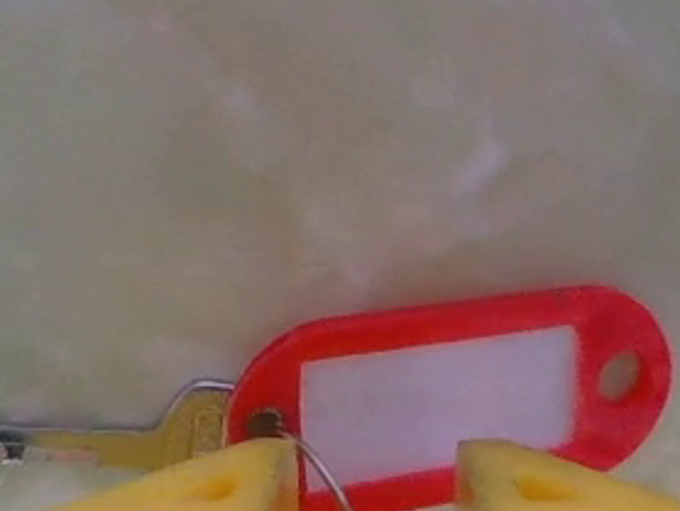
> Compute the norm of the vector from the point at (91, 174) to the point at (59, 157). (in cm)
0.3 centimeters
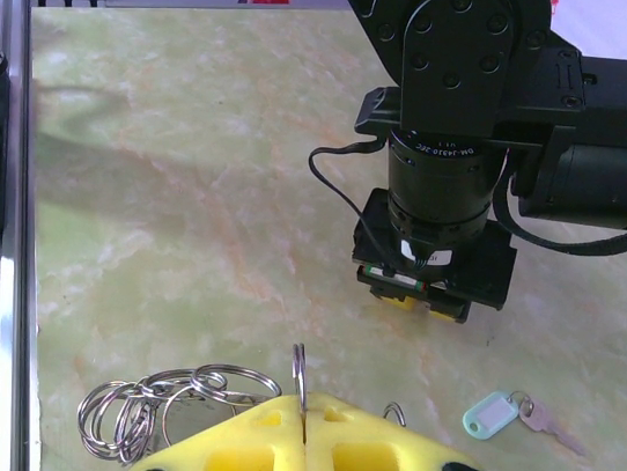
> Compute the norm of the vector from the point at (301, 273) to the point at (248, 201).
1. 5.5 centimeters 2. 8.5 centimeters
2
